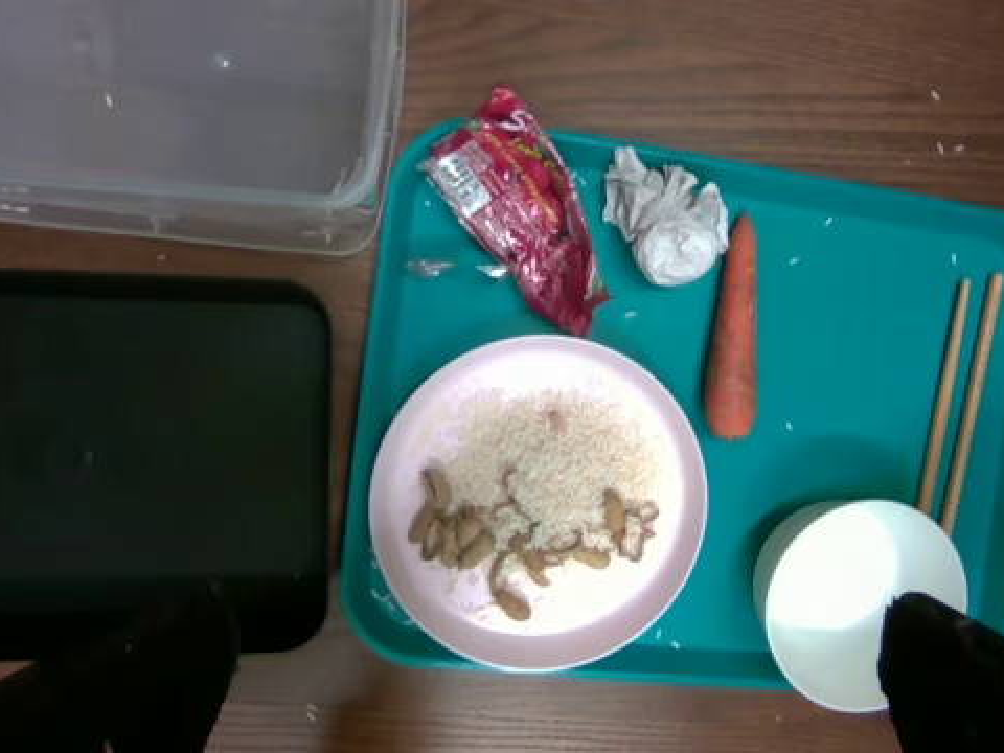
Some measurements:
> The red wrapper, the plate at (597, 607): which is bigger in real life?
The plate.
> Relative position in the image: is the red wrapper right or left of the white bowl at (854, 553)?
Left.
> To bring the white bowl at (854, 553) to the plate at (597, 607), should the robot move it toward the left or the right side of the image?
Left.
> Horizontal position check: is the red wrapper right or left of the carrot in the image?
Left.
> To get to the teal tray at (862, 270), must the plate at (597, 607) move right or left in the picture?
Right.
